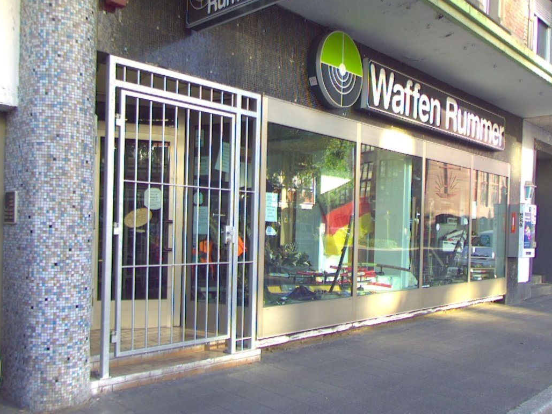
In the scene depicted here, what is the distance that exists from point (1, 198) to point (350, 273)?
4619mm

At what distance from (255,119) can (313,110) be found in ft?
3.02

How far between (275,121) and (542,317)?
19.9ft

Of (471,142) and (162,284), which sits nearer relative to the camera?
(162,284)

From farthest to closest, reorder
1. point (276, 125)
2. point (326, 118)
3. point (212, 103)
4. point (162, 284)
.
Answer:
point (326, 118), point (276, 125), point (212, 103), point (162, 284)

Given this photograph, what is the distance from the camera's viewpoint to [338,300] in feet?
21.5

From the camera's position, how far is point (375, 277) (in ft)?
26.3

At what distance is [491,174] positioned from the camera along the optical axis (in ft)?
36.6

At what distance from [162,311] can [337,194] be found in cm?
336

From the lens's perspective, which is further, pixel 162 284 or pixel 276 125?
pixel 276 125

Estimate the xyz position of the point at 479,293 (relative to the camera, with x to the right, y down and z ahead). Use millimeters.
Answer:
(3596, 1494, 9732)

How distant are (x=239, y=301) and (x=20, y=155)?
8.71 feet

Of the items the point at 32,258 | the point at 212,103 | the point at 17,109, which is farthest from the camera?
the point at 212,103

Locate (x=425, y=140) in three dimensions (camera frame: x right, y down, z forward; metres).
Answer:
(2.22, -0.95, 8.28)

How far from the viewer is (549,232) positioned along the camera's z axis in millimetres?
13828

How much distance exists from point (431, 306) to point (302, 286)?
9.07 feet

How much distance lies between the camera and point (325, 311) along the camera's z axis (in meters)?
6.27

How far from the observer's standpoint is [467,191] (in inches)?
452

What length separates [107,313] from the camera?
5.63 metres

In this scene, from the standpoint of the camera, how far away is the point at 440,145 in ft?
28.0

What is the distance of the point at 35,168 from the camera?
3.77 meters

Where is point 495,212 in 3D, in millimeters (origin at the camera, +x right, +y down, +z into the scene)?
(4380, 118, 11122)

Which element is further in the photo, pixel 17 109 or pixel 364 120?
pixel 364 120
